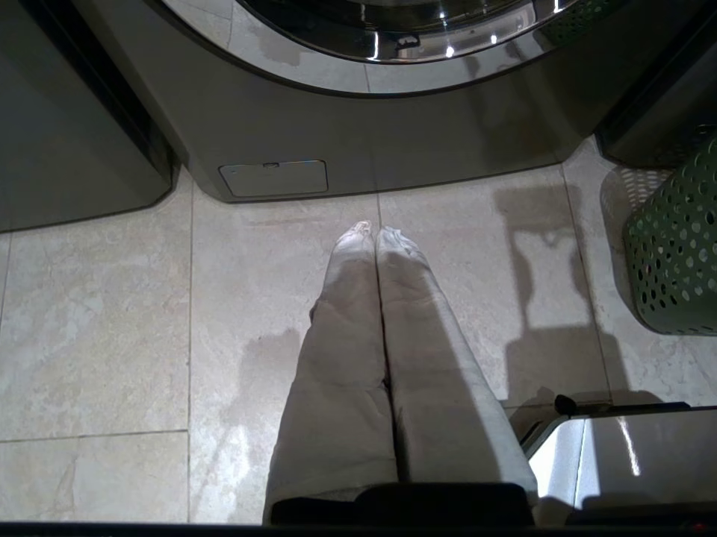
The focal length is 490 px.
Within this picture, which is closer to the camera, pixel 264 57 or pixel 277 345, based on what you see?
pixel 264 57

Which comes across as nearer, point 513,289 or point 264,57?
point 264,57

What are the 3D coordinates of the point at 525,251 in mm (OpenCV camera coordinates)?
(281, -29, 845)

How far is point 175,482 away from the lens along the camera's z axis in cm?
74.1

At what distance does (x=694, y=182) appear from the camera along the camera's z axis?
2.091 ft

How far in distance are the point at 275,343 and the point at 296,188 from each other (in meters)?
0.257

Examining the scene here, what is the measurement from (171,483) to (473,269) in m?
0.593

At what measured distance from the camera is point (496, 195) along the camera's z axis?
34.35 inches

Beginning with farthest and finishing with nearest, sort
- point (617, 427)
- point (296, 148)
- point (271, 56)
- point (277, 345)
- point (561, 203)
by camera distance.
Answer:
point (561, 203) → point (277, 345) → point (296, 148) → point (617, 427) → point (271, 56)

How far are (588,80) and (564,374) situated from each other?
43.3 cm

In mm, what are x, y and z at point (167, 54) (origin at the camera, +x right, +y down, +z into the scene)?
(-193, -217, 488)

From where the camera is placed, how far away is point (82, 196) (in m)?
0.760

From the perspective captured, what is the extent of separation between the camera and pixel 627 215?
864mm

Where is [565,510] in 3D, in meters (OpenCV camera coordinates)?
(0.212, 0.249, 0.510)

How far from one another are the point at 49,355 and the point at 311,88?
62.8cm

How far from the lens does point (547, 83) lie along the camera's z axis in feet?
2.038

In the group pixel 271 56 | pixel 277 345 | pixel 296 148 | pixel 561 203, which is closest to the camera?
pixel 271 56

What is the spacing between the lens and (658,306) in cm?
74.8

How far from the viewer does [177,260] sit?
0.835 metres

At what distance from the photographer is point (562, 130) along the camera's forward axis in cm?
75.0

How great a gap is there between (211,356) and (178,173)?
1.111 feet

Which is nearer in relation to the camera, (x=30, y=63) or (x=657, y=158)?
(x=30, y=63)

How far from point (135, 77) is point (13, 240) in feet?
1.670
